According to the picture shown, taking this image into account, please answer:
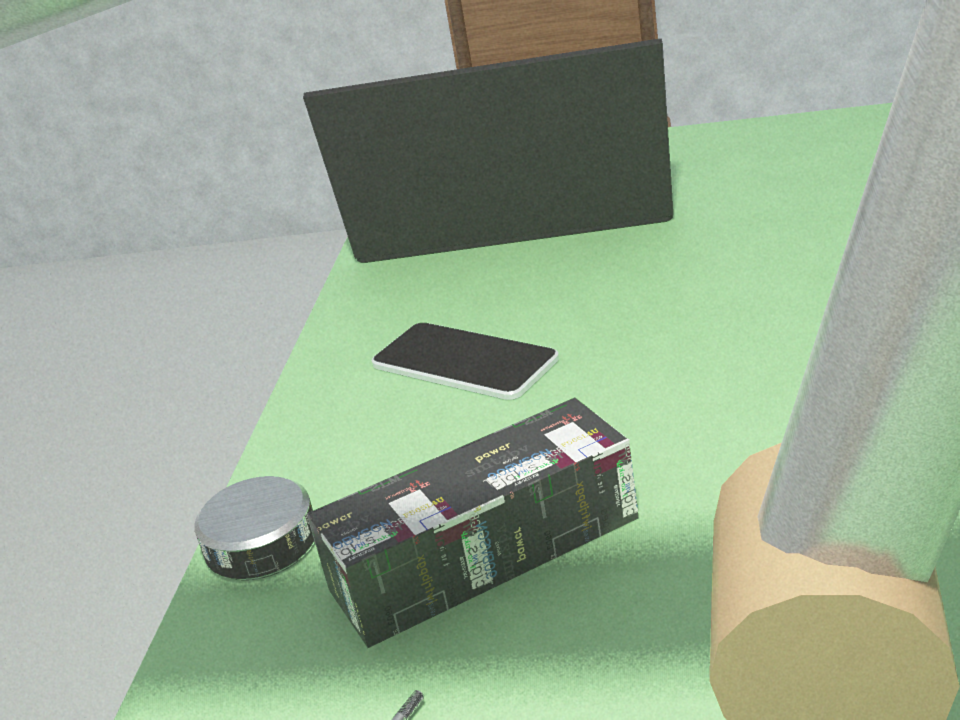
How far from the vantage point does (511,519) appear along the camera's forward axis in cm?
80.9

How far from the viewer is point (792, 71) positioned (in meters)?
3.15

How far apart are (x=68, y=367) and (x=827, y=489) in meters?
2.84

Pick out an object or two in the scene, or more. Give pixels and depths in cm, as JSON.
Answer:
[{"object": "phone", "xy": [466, 360], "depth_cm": 107.7}, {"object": "bolt", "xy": [409, 706], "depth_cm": 73.3}]

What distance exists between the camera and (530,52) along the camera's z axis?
2.54m

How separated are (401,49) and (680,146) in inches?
75.34

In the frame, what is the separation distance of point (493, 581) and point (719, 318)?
378 mm

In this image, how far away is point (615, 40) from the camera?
2.51 metres

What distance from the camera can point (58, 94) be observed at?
11.044 feet

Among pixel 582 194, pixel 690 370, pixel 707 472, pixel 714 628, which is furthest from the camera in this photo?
pixel 582 194

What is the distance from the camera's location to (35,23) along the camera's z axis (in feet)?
1.31

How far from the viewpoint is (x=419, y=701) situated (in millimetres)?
737

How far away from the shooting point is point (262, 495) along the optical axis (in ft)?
2.96

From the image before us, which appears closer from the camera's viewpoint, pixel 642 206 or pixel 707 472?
pixel 707 472

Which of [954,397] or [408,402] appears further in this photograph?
[408,402]

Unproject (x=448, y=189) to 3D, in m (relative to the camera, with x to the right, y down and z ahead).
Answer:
(-0.032, -0.171, 1.233)

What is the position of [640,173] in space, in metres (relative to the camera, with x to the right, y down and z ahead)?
(0.160, -0.185, 1.223)

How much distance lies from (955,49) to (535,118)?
832 mm
